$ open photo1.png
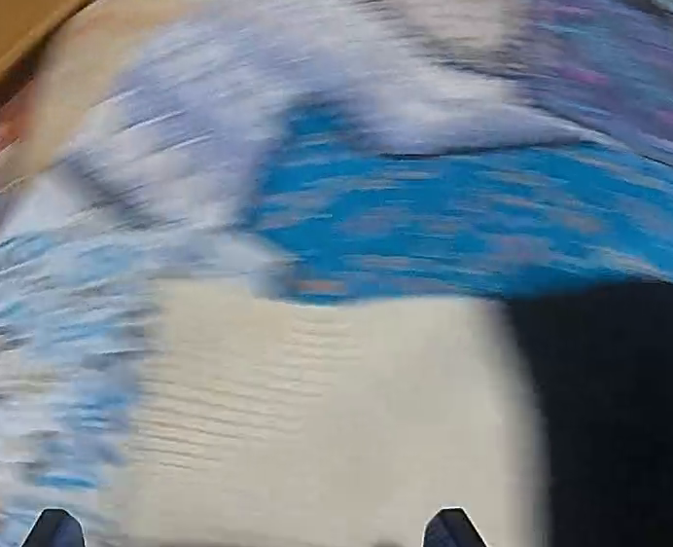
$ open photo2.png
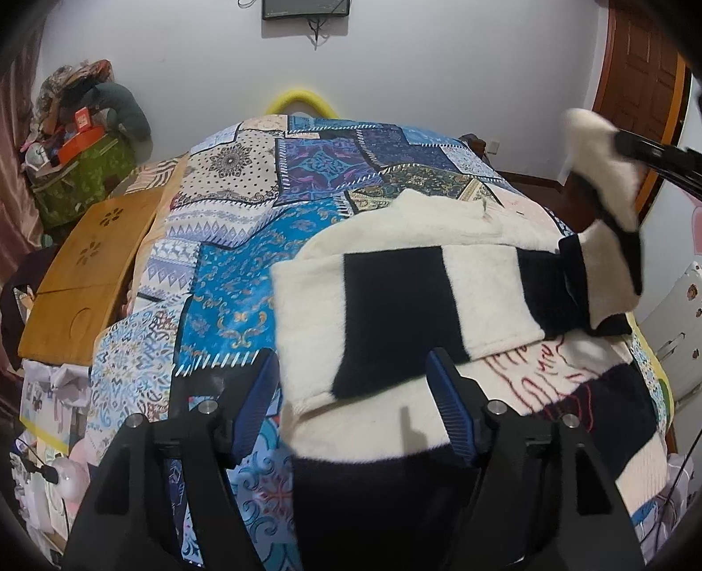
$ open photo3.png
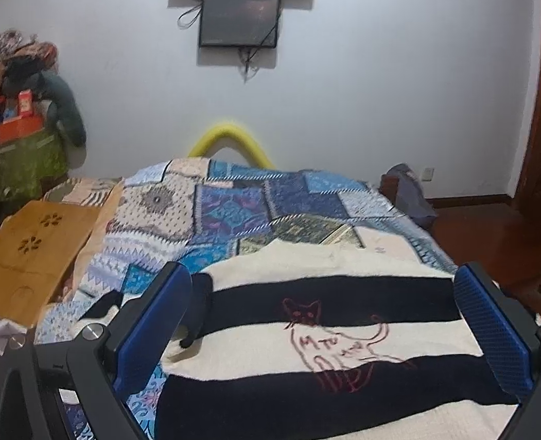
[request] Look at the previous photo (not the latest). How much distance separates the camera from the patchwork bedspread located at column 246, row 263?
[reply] Around 36.2 cm
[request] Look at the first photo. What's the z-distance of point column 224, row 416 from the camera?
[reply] Around 16.3 cm
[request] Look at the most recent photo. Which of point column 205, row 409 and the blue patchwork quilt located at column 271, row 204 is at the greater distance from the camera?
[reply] The blue patchwork quilt located at column 271, row 204
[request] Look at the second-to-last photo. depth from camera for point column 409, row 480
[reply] Around 12.8 cm
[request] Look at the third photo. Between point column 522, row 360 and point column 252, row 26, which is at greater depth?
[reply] Point column 252, row 26
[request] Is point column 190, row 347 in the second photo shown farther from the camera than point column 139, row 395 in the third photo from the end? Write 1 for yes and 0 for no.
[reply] 1
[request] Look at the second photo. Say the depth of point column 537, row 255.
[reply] Around 28.7 cm
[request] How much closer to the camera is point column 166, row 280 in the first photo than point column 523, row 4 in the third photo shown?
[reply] 111.8 cm
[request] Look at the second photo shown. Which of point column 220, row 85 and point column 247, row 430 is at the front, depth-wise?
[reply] Point column 247, row 430
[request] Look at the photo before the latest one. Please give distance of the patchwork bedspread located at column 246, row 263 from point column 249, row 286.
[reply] Around 10.1 cm
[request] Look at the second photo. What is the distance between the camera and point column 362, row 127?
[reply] Around 64.2 cm
